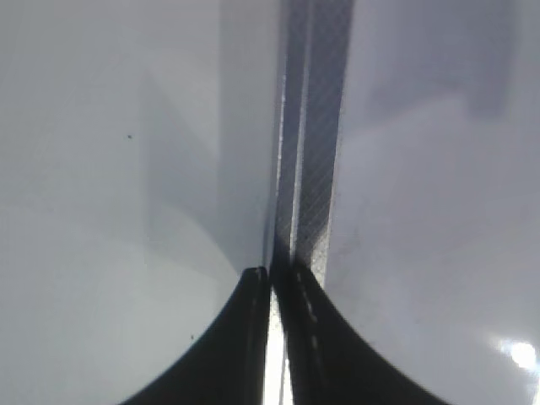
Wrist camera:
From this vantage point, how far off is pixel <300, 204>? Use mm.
The depth is 128 mm.
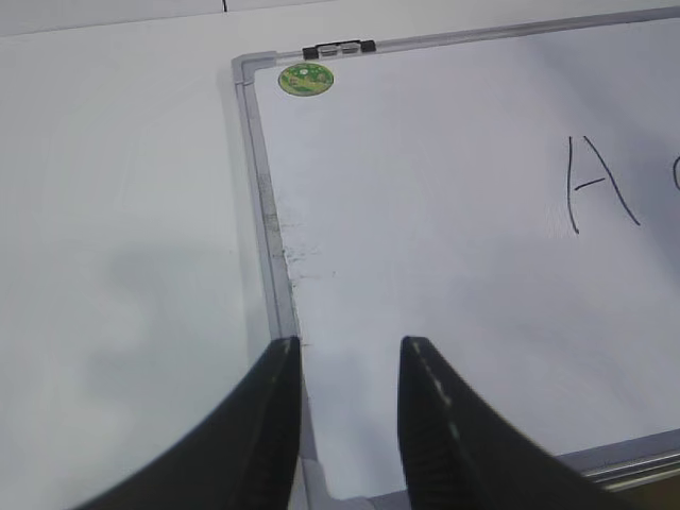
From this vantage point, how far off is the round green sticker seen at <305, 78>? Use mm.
The depth is 523 mm.
